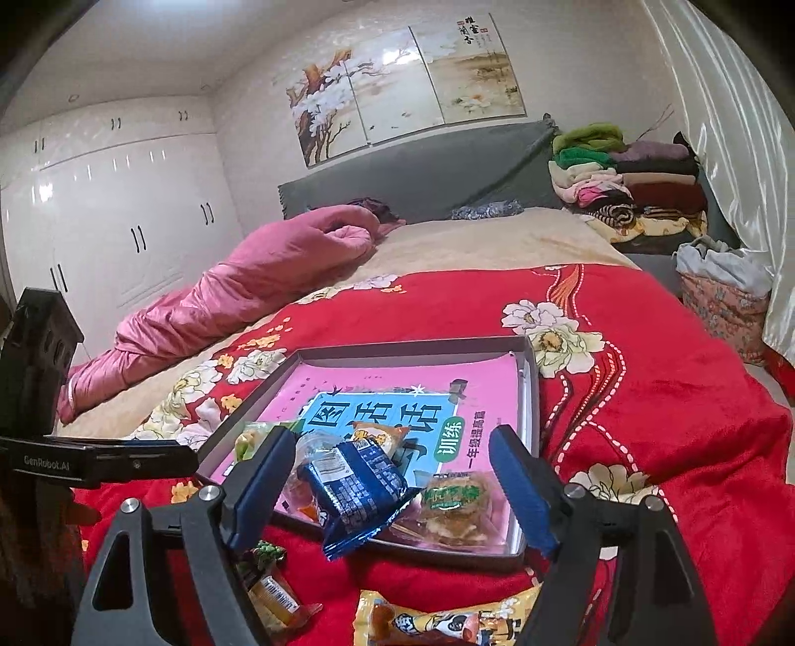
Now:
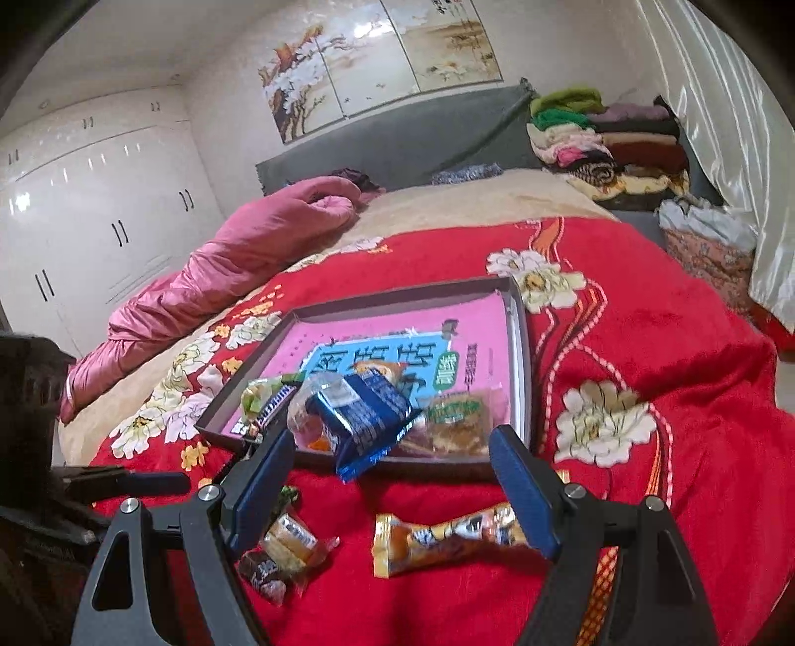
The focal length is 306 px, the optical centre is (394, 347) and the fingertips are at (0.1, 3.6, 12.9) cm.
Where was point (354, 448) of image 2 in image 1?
[342, 528]
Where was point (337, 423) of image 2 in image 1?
[327, 499]
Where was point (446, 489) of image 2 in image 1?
[435, 575]
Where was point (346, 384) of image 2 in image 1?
[340, 455]
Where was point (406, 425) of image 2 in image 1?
[399, 507]
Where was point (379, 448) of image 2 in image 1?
[369, 529]
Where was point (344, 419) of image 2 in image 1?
[333, 496]
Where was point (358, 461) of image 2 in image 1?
[346, 540]
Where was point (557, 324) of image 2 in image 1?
[571, 394]
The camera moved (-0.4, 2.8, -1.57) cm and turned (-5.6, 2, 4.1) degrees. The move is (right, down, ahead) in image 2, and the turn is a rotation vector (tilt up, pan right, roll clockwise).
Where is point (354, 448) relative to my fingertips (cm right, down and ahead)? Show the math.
Match in image 1: (342, 528)
Lens distortion: too large to triangulate
Depth by eye ≈ 17.0 cm
Right of the camera ≈ -2.3 cm
Down from the camera ≈ 5.8 cm
Offset = (right, down, depth) - fingertips = (-2.3, 5.8, 17.0) - (0.1, 3.6, 12.9) = (-2.4, 2.2, 4.1) cm
Between the fingers? no
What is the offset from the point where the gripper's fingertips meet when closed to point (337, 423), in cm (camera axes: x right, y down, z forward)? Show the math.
Match in image 1: (327, 499)
Lens distortion: too large to triangulate
Depth by eye ≈ 17.6 cm
Right of the camera ≈ -3.4 cm
Down from the camera ≈ 4.5 cm
Offset = (right, down, depth) - fingertips = (-3.4, 4.5, 17.6) - (0.1, 3.6, 12.9) = (-3.5, 0.9, 4.7) cm
Between the fingers? no
